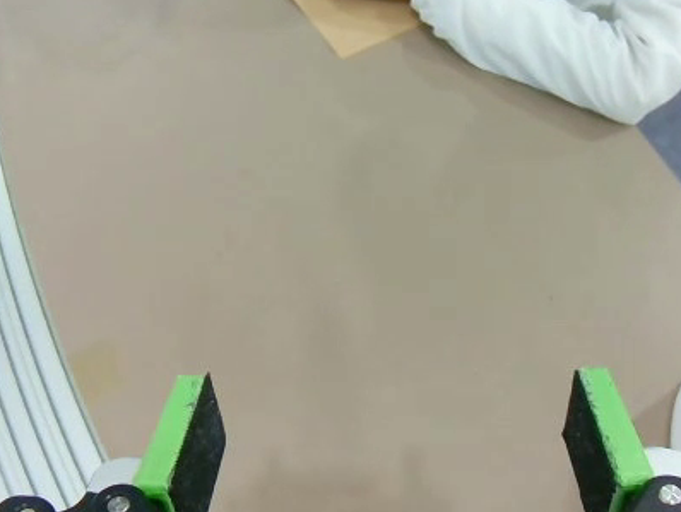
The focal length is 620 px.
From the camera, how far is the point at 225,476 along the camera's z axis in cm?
45.6

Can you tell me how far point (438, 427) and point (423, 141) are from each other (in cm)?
26.4

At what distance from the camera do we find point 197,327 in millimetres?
499

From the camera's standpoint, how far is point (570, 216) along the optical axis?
0.55 m

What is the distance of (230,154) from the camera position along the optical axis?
56.1 cm

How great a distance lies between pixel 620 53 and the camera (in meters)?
0.54

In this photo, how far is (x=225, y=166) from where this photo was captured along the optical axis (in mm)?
556

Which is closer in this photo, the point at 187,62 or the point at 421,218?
the point at 421,218

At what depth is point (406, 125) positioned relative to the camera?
1.911 ft

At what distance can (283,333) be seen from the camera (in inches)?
19.73

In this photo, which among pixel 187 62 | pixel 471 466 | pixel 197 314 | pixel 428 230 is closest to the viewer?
pixel 471 466

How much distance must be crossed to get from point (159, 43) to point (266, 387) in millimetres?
371

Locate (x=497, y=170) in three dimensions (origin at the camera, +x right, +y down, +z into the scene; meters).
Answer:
(0.147, -0.080, 0.568)

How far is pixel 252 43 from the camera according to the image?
61.2 cm

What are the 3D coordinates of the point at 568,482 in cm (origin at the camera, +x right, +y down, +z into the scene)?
(18.2, 18.7, 46.1)

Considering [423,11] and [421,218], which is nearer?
[421,218]

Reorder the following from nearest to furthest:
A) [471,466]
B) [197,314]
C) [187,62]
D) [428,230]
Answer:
[471,466] → [197,314] → [428,230] → [187,62]

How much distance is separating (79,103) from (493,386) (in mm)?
473

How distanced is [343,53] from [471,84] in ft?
0.44

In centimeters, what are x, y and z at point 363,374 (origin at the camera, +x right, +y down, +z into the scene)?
(1.8, 9.4, 49.1)

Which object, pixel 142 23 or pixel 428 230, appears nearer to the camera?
pixel 428 230

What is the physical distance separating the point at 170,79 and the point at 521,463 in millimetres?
480

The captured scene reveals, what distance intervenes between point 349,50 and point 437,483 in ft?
1.38
